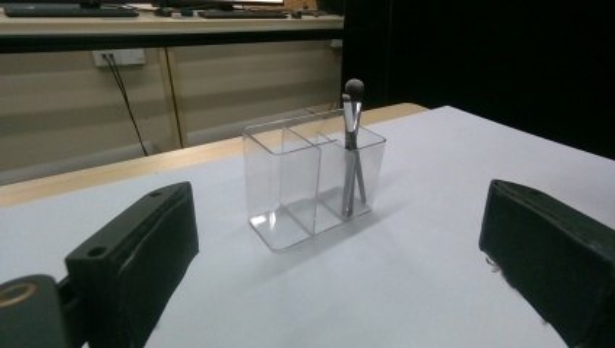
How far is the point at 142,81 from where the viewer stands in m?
1.287

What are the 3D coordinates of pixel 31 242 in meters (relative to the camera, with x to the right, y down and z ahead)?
(-0.249, 0.062, 0.281)

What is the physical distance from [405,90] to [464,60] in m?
0.329

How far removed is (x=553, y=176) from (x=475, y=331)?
32.4cm

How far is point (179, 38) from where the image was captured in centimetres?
96.0

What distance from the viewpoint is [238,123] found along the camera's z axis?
5.466ft

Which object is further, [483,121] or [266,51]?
[266,51]

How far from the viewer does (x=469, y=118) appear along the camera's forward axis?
0.630 meters

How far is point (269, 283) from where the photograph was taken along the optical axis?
256 mm

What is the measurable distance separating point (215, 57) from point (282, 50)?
0.364 metres

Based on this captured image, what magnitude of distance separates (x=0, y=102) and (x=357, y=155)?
133.6 centimetres

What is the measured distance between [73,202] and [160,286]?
0.340m

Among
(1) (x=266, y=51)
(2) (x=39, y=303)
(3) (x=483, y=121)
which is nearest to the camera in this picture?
(2) (x=39, y=303)

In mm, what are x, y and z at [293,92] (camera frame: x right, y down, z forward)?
(-82, -467, 1788)

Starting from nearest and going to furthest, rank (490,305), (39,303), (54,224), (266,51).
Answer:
(39,303)
(490,305)
(54,224)
(266,51)

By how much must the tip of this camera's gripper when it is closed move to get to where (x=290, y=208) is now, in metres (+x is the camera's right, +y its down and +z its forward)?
(-0.024, 0.021, 0.155)

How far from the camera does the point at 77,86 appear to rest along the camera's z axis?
3.787 ft

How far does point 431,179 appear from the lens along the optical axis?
415 millimetres

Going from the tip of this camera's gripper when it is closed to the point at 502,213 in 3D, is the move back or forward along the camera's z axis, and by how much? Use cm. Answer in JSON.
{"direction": "back", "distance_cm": 3.0}

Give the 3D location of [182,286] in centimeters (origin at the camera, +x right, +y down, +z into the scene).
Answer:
(-10.0, 8.9, 24.9)

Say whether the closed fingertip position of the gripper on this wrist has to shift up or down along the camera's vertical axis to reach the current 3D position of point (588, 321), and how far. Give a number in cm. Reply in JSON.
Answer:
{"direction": "down", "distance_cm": 2.2}

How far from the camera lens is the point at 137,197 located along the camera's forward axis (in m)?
0.345

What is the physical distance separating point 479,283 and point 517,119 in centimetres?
97.7

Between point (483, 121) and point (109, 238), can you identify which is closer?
point (109, 238)

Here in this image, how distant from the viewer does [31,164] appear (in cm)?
116.8

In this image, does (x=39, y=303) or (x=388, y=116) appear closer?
(x=39, y=303)

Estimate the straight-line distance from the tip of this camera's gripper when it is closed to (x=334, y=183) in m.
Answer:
0.173
